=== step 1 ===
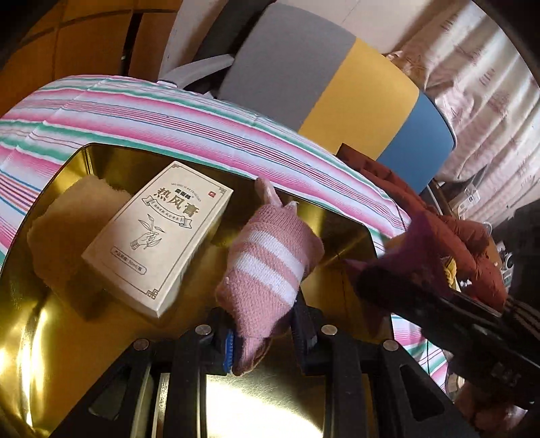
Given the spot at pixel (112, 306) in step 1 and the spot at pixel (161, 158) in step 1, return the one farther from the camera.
the spot at pixel (161, 158) in step 1

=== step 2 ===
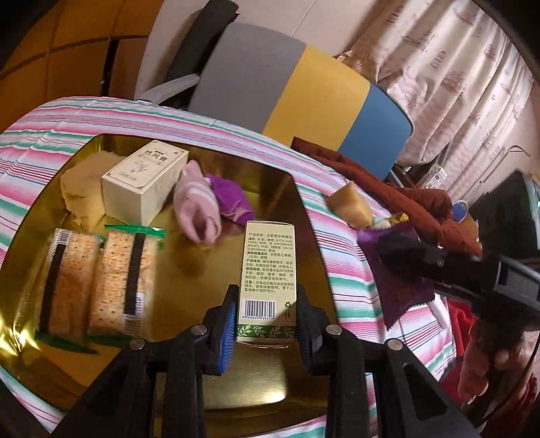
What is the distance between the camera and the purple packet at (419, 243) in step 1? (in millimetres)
about 89 millimeters

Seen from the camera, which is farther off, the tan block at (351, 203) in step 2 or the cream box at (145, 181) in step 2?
the tan block

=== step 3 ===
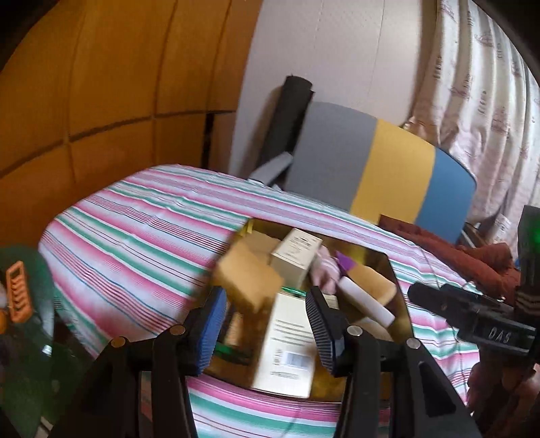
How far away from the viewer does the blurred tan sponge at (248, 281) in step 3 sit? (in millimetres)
about 211 millimeters

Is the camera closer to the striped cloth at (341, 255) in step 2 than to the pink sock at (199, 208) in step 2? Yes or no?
no

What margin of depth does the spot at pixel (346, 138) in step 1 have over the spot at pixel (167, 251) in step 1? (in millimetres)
about 665 millimeters

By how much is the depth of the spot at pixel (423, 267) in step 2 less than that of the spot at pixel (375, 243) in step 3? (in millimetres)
368 millimeters

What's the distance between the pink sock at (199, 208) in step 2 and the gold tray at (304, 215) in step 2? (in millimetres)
about 111 millimeters

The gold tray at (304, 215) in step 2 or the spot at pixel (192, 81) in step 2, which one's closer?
the gold tray at (304, 215) in step 2

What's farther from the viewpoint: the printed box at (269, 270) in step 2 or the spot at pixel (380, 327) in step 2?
the spot at pixel (380, 327) in step 2

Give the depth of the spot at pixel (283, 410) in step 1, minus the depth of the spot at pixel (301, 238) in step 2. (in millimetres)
-101 millimeters

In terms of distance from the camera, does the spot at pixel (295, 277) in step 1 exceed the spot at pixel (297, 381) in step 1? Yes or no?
no

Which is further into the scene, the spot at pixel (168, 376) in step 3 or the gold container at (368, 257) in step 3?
the gold container at (368, 257) in step 3

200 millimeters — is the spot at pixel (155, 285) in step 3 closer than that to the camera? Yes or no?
no

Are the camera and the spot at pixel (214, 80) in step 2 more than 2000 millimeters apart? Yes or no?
no

